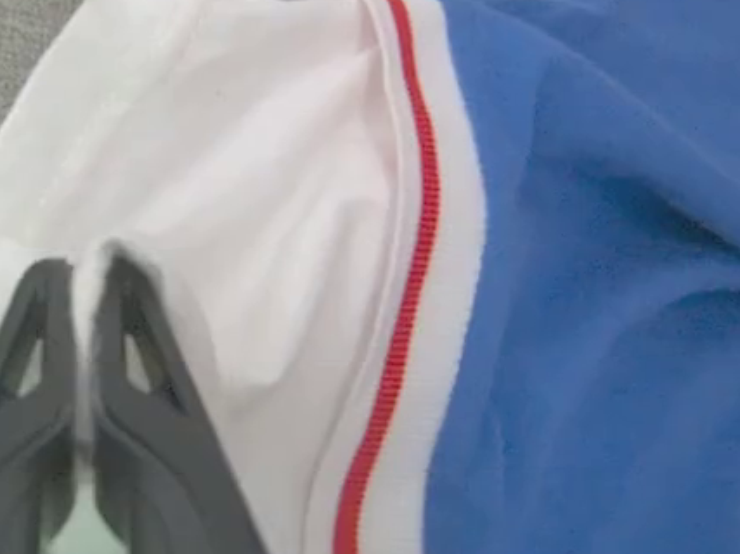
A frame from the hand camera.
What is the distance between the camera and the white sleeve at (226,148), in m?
0.141m.
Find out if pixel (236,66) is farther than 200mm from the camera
nope
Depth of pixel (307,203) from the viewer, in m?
Pixel (307,203) sits about 0.144m away.
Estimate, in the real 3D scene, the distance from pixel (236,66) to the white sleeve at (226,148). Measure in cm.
1.6cm or so.
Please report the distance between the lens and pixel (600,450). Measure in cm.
Depth: 17.7cm.
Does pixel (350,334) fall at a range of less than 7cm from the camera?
nope
